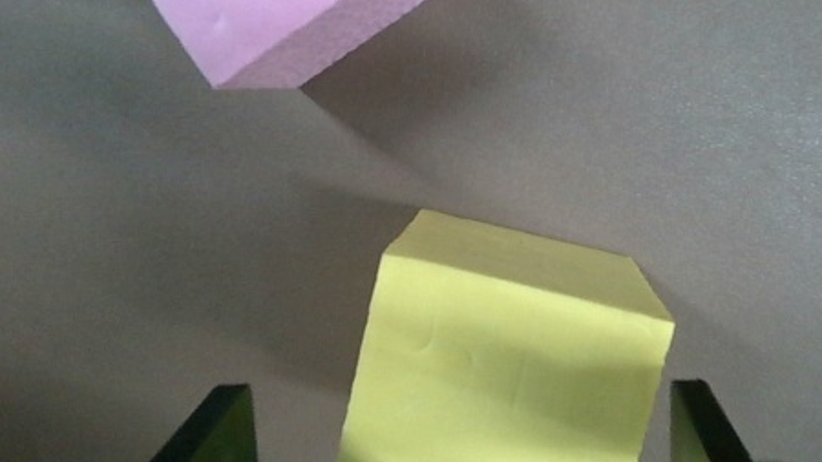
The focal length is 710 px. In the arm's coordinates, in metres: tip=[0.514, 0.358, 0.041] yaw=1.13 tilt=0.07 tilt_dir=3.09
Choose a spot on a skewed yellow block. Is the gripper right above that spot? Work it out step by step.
Skewed yellow block: pixel (497, 389)
Going straight down, the gripper lands at: (463, 393)
Error right in the picture: about 0.008 m
Error up in the picture: about 0.007 m
Picture right, in the arm's axes = (cos(yaw), sin(yaw)) = (cos(1.13), sin(1.13)) = (0.427, 0.904)
Picture up, in the arm's axes = (-sin(yaw), cos(yaw)) = (-0.904, 0.427)
Move = error right * picture right + error up * picture up = 0.008 * (0.427, 0.904) + 0.007 * (-0.904, 0.427) = (-0.003, 0.010) m
Goal = tip + move = (0.514, 0.358) + (-0.003, 0.010) = (0.511, 0.368) m
Distance to move = sqrt((-0.003)^2 + 0.010^2) = 0.010 m
Lined up (within 0.02 m)? 0.010 < 0.02, so yes
